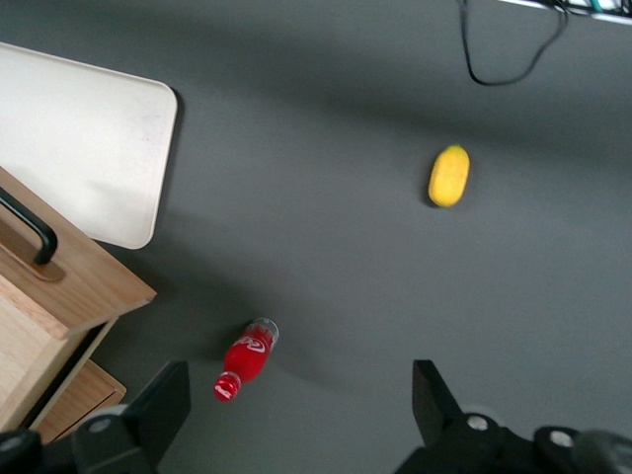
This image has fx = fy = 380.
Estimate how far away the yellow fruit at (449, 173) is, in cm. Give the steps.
Physical size: about 8.9 cm
Edge pixels: (442, 207), (456, 145)
Size in the image = sqrt((456 - 442)^2 + (207 - 145)^2) = 64 px
Distance = focal length * physical size / size in the image = 380 * 8.9 / 64 = 52.8 cm
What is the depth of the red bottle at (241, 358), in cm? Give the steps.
Physical size: about 5.2 cm
Edge pixels: (228, 351), (262, 369)
Size in the image = sqrt((262 - 228)^2 + (369 - 351)^2) = 38 px
Distance = focal length * physical size / size in the image = 380 * 5.2 / 38 = 52.0 cm
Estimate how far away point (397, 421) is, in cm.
63.2
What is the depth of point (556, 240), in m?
0.578
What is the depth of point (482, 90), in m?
0.559
